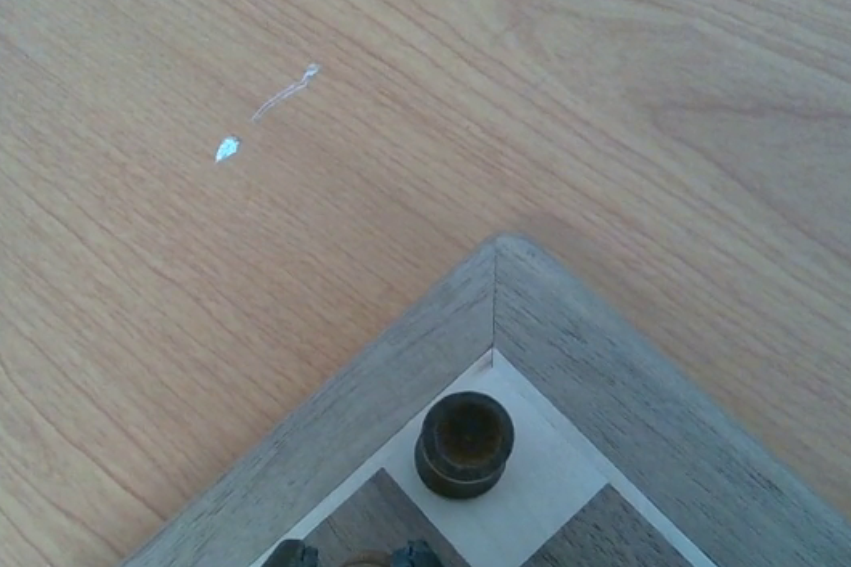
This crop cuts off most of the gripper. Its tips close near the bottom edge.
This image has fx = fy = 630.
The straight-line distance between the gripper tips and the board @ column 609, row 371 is 6 centimeters.
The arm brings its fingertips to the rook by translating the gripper 2 centimeters right, 2 centimeters up and 1 centimeter forward.
